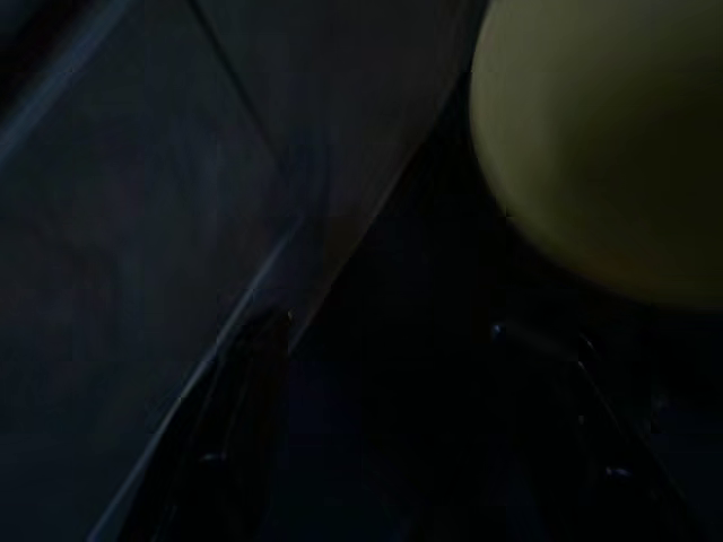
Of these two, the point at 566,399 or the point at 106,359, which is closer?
the point at 566,399

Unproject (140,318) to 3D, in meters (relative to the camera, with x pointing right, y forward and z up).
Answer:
(-0.124, 0.251, -0.028)

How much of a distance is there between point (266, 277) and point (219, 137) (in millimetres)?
175

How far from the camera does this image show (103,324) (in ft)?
0.74

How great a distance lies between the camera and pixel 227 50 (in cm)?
20.8

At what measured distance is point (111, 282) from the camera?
0.708ft

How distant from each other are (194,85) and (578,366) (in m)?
0.19

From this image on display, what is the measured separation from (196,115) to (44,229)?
82 mm

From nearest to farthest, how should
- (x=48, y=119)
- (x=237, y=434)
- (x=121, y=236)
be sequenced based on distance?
(x=237, y=434)
(x=48, y=119)
(x=121, y=236)

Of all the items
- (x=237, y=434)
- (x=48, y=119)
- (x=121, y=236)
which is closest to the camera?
(x=237, y=434)

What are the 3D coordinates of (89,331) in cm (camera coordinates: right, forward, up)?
(-13.3, 21.9, -3.1)

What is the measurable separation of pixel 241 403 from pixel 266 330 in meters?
0.02

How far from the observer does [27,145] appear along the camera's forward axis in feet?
0.48

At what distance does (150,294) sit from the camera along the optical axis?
0.815 ft

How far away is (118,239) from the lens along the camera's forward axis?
0.677ft

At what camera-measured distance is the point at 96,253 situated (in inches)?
7.81

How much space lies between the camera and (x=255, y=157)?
10.91 inches

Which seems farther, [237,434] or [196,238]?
[196,238]

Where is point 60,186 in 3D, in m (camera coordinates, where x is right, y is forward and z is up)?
(-0.112, 0.166, 0.030)

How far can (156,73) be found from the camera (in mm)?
179

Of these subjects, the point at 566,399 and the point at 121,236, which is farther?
the point at 121,236

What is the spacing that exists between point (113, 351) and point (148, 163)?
0.11 m

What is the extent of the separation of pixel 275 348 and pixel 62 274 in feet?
0.45
